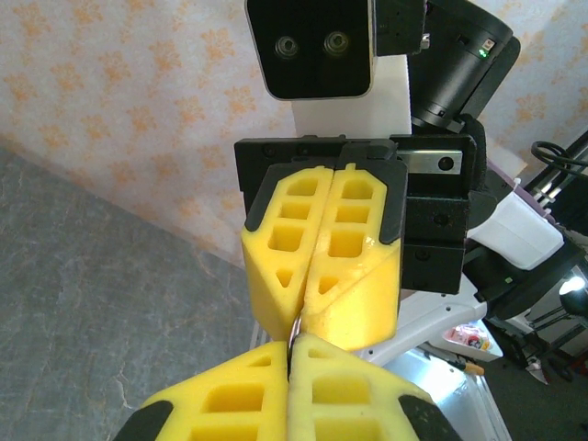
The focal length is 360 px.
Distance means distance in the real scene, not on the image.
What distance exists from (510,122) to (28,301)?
77.9cm

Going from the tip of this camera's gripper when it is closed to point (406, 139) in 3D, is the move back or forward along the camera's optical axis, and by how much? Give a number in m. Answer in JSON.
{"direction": "forward", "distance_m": 0.058}

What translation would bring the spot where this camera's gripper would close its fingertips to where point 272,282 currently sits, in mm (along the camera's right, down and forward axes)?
(-6, -18, 8)

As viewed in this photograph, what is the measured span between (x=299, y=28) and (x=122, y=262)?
560 millimetres

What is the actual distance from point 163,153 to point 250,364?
680mm

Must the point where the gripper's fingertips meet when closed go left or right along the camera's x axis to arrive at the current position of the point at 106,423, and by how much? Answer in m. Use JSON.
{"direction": "left", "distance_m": 0.210}

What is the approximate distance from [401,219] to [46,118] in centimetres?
77.6

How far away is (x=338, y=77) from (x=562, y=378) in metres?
4.172

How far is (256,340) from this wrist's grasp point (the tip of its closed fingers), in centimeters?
55.5

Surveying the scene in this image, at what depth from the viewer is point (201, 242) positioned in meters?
0.786

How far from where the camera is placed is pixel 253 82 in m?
0.617

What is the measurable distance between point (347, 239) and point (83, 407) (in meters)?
0.442

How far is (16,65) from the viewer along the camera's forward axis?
24.88 inches

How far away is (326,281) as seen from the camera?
0.100 m

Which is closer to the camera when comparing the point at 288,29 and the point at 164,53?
the point at 288,29

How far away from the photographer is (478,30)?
0.589ft

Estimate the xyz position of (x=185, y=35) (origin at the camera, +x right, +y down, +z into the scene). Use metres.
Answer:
(-0.171, -0.305, 0.588)

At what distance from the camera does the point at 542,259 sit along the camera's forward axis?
0.383 m

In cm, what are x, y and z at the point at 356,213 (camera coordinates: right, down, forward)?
(2.1, -0.2, 11.6)

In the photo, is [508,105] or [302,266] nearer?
[302,266]

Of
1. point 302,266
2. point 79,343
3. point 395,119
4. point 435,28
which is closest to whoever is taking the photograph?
point 302,266

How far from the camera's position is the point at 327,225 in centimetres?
11.2

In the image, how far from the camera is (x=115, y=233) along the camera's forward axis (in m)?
0.632

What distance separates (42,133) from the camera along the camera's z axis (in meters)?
0.692

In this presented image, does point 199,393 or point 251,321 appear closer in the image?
point 199,393

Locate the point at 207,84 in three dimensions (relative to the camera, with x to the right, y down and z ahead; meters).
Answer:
(-0.143, -0.238, 0.624)

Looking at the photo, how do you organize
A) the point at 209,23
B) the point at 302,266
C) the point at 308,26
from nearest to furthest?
the point at 302,266, the point at 308,26, the point at 209,23
